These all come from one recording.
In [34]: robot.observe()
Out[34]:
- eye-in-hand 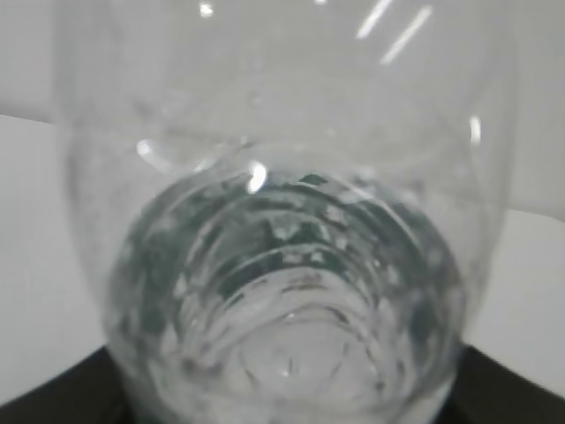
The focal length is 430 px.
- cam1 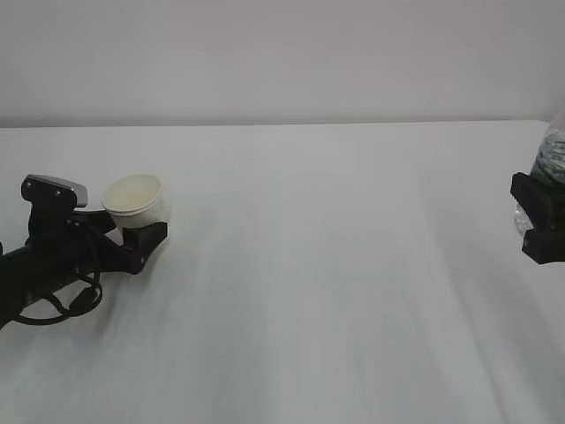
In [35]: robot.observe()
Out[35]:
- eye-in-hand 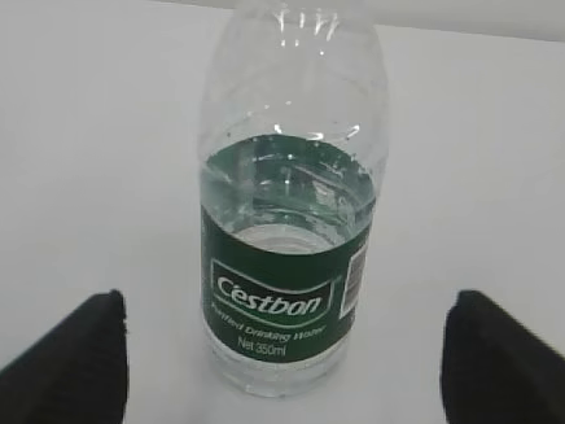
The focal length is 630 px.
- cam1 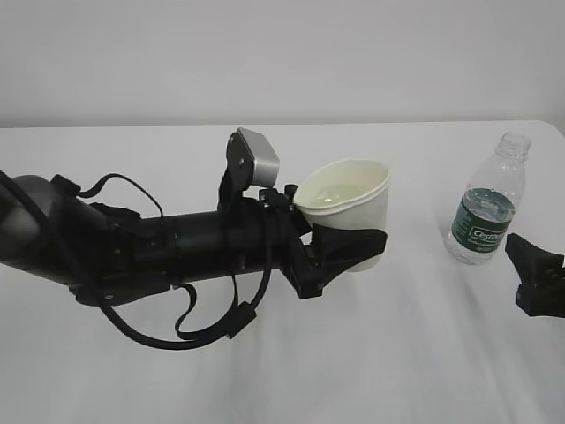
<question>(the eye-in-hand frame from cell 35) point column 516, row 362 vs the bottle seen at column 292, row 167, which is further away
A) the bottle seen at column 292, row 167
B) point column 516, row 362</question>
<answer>A</answer>
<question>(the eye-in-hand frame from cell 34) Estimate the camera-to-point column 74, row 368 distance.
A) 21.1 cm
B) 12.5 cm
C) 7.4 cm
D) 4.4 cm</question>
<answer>C</answer>
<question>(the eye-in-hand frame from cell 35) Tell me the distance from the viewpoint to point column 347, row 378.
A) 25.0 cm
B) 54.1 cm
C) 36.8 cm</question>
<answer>A</answer>
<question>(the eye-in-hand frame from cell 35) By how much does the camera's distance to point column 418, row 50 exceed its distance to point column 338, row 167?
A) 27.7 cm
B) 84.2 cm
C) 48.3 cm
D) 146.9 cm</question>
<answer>A</answer>
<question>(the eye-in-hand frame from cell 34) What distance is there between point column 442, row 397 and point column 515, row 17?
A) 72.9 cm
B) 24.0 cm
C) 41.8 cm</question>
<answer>C</answer>
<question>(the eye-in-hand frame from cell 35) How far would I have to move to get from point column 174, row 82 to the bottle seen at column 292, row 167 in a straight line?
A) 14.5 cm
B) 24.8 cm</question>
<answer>B</answer>
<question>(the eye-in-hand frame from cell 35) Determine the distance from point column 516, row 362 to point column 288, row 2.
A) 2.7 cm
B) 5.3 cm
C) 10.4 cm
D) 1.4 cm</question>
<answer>C</answer>
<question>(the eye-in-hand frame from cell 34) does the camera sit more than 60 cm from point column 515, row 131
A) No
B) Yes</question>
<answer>A</answer>
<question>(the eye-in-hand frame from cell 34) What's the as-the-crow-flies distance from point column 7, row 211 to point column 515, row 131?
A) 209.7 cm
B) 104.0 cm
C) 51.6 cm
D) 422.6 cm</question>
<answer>C</answer>
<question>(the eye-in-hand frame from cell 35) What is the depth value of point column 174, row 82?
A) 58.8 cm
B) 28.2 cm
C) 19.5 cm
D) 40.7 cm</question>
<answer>D</answer>
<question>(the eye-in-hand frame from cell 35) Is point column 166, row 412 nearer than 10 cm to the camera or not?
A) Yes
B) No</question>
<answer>B</answer>
